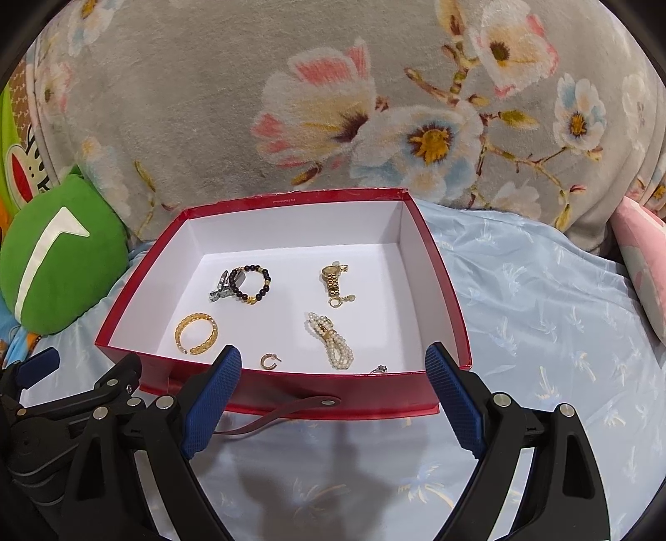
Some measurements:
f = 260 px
1. At which pixel can you see a grey floral blanket, and how far away, in cm?
(375, 104), 28.7 centimeters
2. So how far away from us is the red box located at (291, 199) in this picture?
I'd say 32.6 centimeters.
3. Work out whether the point at (478, 111) or the point at (379, 428) is the more distant one.
The point at (478, 111) is further away.
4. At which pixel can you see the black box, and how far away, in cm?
I can't answer that: there isn't a black box in the photo.
5. depth from camera for the red strap
The camera is 16.7 centimeters from the red strap.
